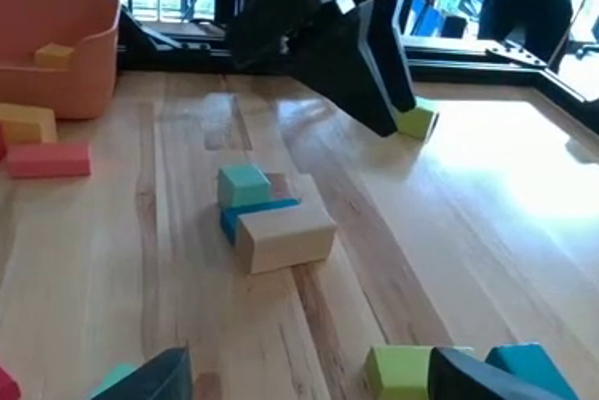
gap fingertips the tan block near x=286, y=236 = 22.9 cm
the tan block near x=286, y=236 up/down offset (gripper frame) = down by 3.6 cm
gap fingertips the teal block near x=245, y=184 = 27.5 cm
